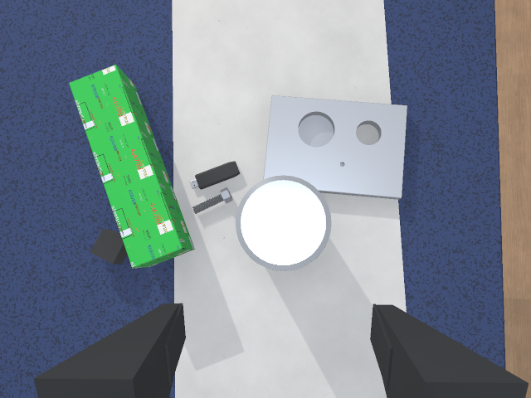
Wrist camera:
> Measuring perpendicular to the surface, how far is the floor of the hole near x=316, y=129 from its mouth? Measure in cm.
1.1
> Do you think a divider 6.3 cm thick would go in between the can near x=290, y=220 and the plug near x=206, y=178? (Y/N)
N
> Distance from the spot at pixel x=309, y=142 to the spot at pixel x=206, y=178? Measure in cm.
10.6
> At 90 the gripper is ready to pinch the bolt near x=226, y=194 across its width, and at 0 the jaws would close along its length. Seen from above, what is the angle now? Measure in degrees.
25
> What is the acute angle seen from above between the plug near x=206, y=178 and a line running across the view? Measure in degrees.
20
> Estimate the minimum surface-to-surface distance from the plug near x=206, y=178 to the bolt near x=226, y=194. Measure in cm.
0.7
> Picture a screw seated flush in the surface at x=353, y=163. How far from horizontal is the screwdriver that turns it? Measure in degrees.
90
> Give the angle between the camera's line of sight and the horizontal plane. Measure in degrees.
82
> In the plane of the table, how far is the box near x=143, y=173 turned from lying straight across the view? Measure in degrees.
69
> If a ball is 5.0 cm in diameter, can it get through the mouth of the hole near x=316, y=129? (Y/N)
N
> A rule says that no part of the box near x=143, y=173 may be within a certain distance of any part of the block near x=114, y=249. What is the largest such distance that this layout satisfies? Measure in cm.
0.7
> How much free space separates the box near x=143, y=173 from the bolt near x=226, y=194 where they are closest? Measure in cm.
1.3
